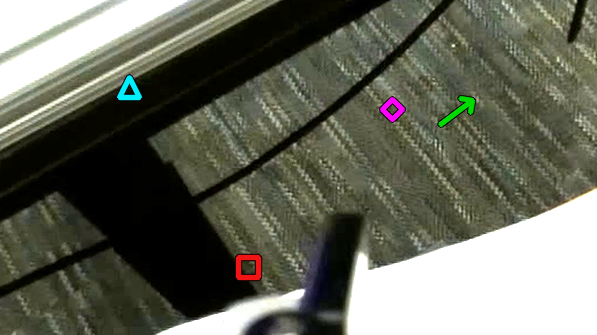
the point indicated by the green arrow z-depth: 146cm
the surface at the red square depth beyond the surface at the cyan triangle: 109cm
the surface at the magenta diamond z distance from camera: 148cm
